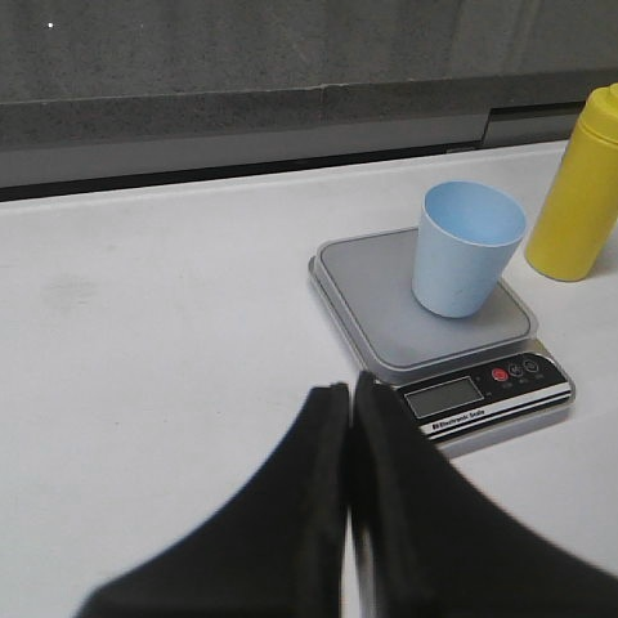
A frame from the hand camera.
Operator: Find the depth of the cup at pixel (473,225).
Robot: Roughly 47.9 cm
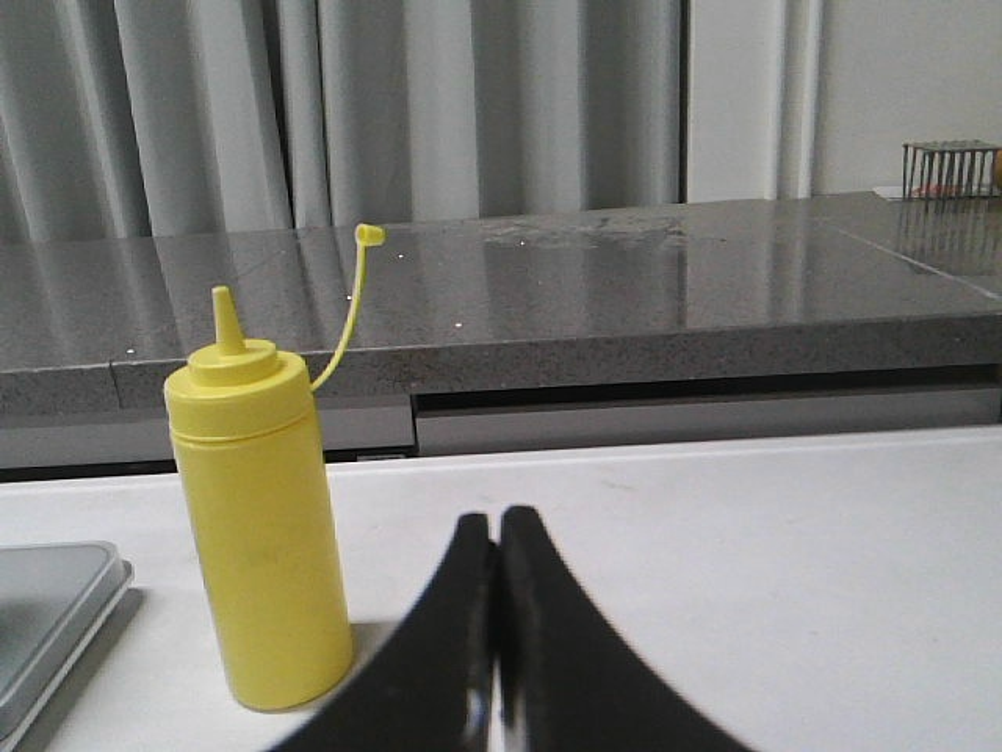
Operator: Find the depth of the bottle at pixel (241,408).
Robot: Roughly 32.7 cm
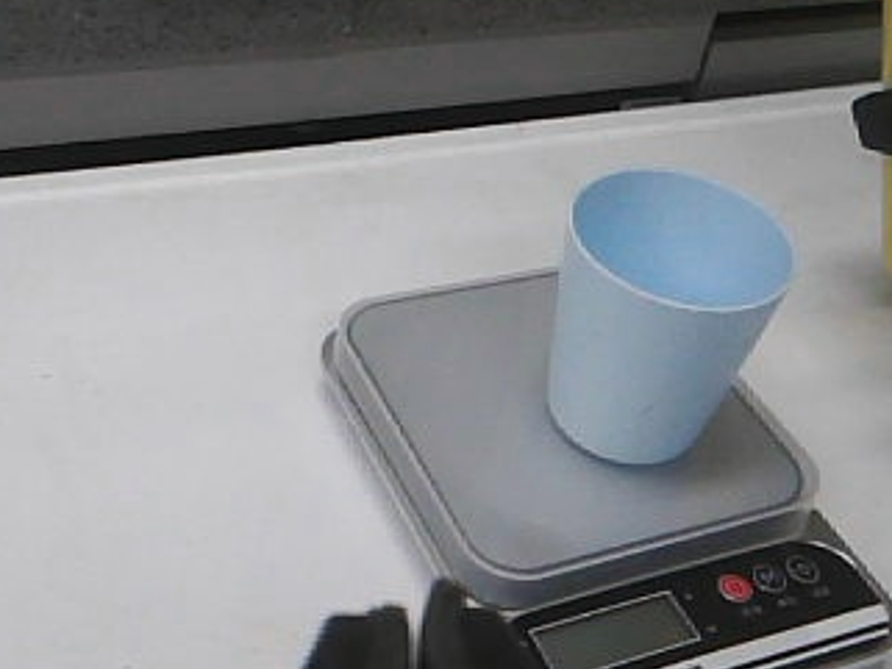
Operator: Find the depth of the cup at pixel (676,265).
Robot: Roughly 47.9 cm
